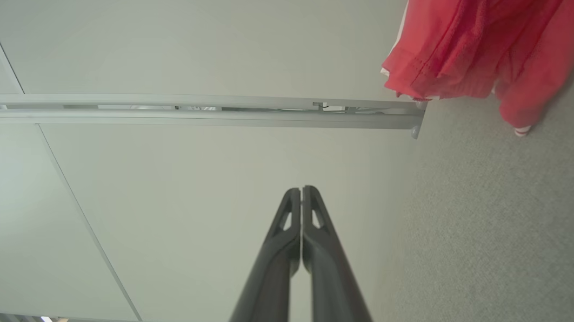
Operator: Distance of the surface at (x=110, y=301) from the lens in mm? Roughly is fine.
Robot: 1105 mm
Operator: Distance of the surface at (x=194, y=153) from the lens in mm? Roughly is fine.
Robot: 765 mm
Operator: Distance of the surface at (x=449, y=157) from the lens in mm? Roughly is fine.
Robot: 271 mm
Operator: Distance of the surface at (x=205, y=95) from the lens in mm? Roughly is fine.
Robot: 688 mm
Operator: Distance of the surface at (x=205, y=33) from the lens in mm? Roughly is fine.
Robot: 618 mm
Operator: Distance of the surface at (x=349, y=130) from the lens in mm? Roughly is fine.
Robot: 684 mm
